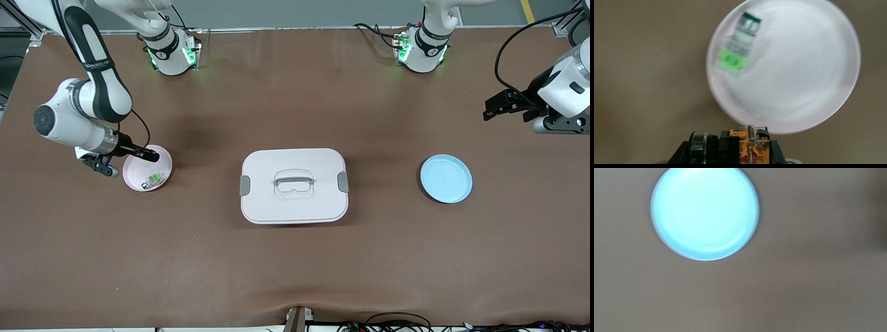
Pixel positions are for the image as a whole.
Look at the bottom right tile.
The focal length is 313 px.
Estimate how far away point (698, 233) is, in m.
0.581
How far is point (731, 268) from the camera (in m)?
0.603
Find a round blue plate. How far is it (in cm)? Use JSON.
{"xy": [705, 209], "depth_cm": 57.0}
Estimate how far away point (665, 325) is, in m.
0.627
